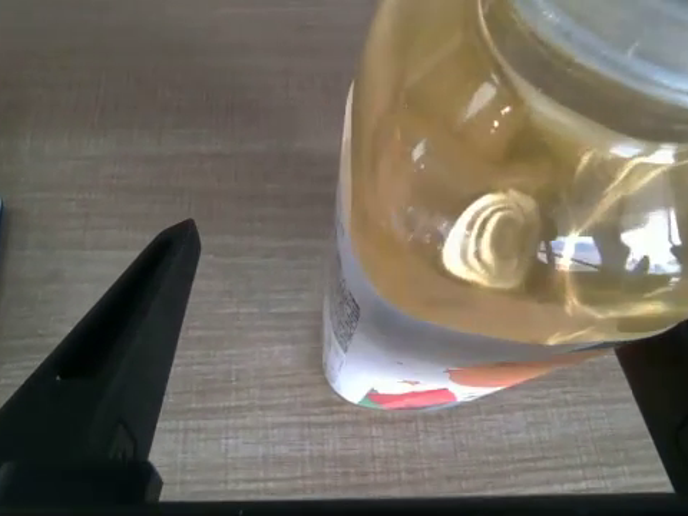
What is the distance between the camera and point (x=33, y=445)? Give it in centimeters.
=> 7cm.
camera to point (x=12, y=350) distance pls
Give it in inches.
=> 7in.
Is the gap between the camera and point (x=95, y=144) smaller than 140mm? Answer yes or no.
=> No.
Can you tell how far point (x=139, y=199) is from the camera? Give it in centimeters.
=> 21cm.
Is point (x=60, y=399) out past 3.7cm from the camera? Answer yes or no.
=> Yes.
